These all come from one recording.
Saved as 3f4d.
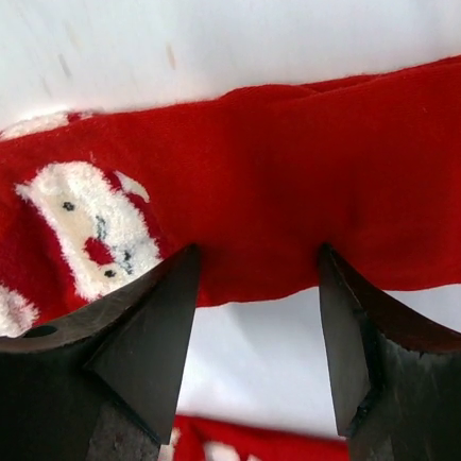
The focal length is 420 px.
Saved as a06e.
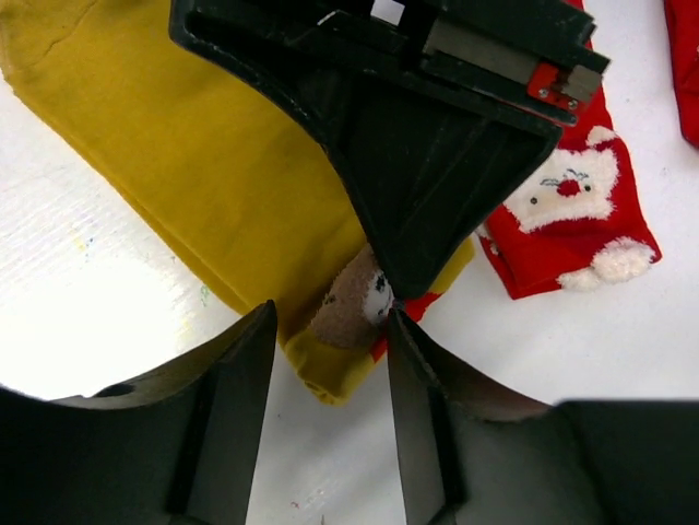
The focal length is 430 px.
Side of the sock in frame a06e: right.
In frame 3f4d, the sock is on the right.
